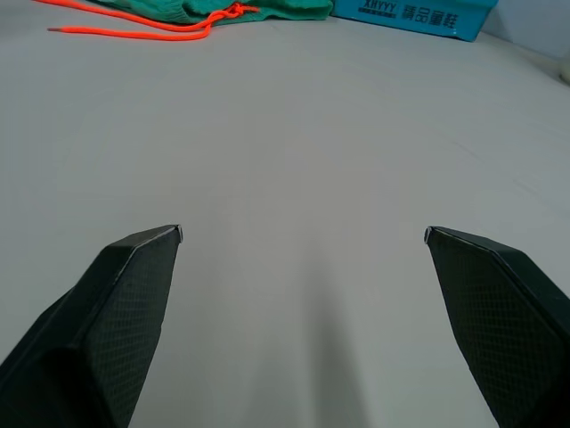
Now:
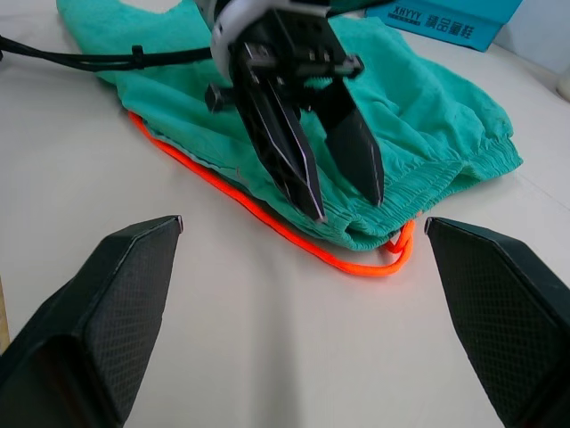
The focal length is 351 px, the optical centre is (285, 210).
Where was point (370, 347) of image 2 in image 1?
out of view
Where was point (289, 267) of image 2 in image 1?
hidden
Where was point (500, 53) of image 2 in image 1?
[491, 42]
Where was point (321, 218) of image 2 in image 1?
hidden
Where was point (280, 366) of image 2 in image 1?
out of view
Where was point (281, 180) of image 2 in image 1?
moved
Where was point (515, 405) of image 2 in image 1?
on the gripper
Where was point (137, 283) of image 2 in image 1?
on the gripper
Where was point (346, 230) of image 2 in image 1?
moved
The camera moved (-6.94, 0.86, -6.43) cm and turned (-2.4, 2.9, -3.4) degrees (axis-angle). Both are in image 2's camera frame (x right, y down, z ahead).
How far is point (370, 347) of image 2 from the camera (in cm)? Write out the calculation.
Match in image 1: out of view, so can't triangulate
Depth ≈ 16.2 cm
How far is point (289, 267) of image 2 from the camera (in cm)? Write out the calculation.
Match in image 1: hidden, so can't triangulate
Depth ≈ 18.4 cm
